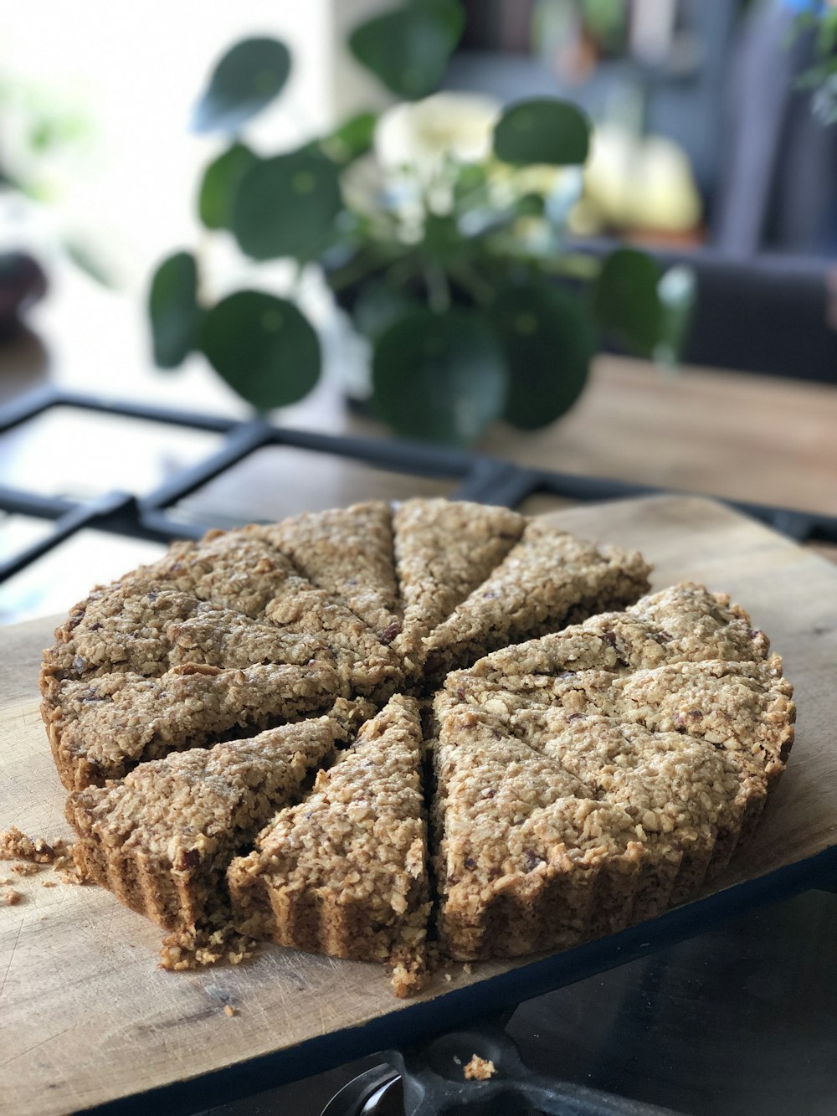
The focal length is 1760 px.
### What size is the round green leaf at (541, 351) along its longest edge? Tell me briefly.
Roughly 77 millimeters at its longest.

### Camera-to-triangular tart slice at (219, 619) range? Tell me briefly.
Roughly 680 millimeters from the viewpoint.

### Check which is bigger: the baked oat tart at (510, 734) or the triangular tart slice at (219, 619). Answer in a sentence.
I think the baked oat tart.

